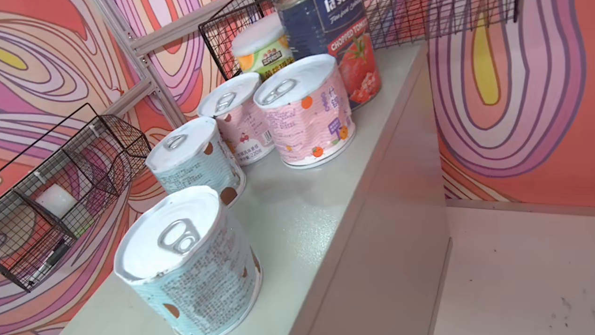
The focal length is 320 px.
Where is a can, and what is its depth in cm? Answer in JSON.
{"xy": [186, 258], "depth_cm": 16.6}
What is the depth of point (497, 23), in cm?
43.3
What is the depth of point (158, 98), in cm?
90.5
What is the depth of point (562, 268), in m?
0.454
